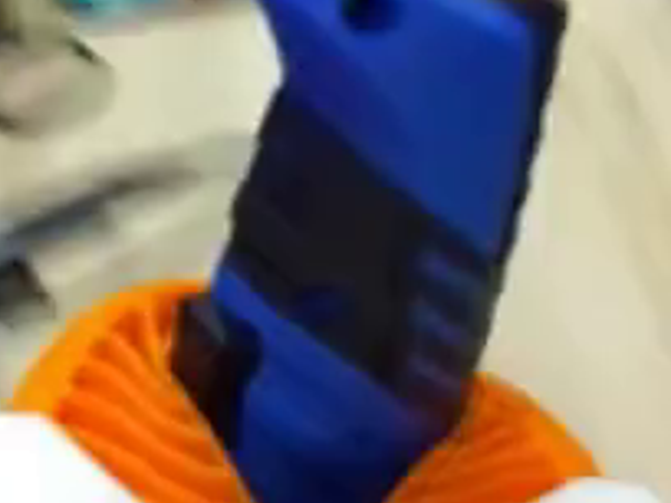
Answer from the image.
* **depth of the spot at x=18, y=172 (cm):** 84.6
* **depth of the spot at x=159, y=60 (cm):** 91.8
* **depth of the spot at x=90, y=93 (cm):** 89.4
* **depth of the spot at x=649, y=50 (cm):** 88.0
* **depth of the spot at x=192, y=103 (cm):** 88.0
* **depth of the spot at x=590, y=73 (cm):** 86.8
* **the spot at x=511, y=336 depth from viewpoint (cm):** 71.1
